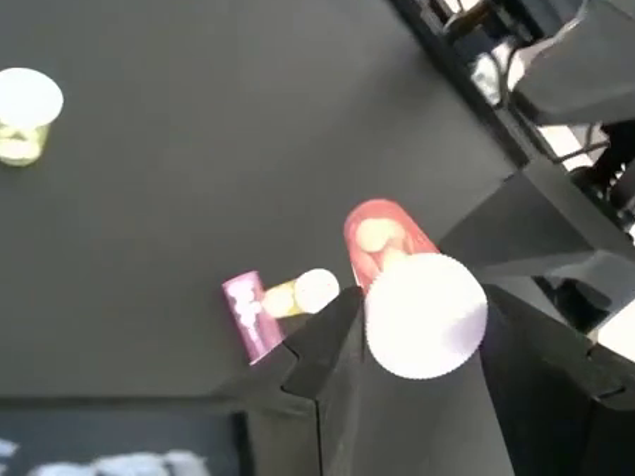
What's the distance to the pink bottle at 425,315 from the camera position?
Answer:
9.6 centimetres
